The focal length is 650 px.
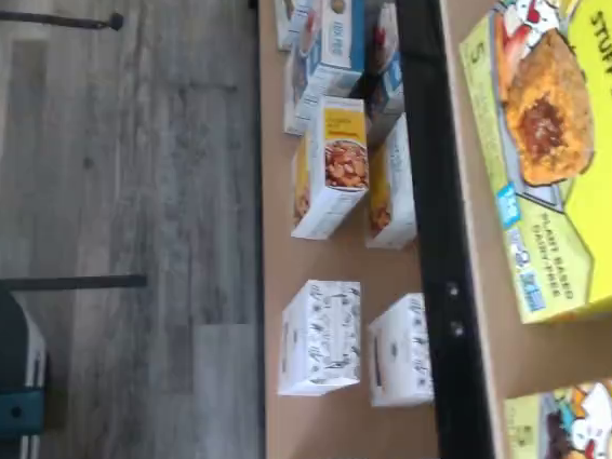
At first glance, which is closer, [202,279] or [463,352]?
[463,352]

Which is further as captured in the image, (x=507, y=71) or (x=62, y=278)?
(x=62, y=278)

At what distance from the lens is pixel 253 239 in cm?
105.5

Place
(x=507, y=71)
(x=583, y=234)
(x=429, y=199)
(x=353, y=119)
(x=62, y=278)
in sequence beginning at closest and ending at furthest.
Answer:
(x=583, y=234)
(x=507, y=71)
(x=429, y=199)
(x=353, y=119)
(x=62, y=278)

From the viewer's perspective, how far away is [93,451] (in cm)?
90.1

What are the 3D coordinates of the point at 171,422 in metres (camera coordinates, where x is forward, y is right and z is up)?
(0.935, -0.193, -0.277)

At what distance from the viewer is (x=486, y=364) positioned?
30.0 centimetres

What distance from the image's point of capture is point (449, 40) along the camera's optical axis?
1.162ft

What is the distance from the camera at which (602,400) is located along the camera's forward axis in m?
0.226

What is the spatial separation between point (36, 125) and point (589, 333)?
0.953 meters

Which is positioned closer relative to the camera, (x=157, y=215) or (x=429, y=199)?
(x=429, y=199)

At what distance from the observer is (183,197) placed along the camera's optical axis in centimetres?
105.4

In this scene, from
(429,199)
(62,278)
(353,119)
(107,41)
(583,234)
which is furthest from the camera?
(107,41)

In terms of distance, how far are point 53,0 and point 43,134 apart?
258mm

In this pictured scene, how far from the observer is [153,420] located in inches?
36.64

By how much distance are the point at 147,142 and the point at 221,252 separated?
0.729 ft

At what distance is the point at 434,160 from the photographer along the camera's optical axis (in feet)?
1.195

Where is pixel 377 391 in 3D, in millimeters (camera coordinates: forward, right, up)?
(891, 99, -222)

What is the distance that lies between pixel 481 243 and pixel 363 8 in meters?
0.664

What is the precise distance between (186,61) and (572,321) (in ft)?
3.166

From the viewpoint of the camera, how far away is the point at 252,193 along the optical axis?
1.082 meters

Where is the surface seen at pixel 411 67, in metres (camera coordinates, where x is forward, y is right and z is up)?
(0.397, 0.064, 0.098)

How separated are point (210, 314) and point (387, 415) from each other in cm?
30.4
